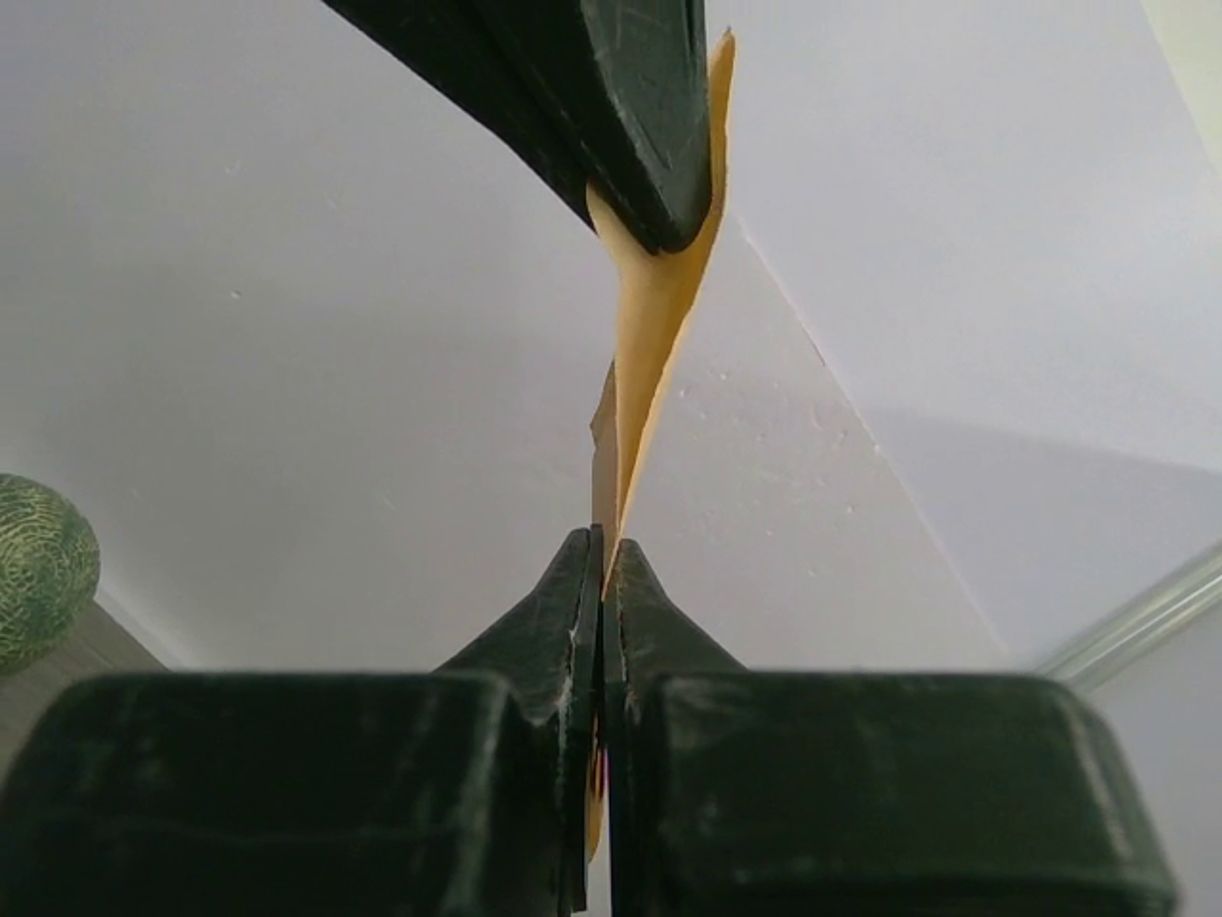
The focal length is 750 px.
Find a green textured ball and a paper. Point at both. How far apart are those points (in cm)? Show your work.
Green textured ball: at (48, 545), depth ≈ 41.5 cm
Paper: at (659, 285), depth ≈ 11.6 cm
Difference across the image ≈ 33.3 cm
Depth difference = 41.5 - 11.6 = 29.9 cm
Straight-line distance = √(difference across the image² + depth difference²) = √(33.3² + 29.9²) = 44.8 cm
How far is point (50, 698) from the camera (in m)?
0.491
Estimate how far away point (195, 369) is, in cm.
57.0
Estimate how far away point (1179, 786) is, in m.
0.658
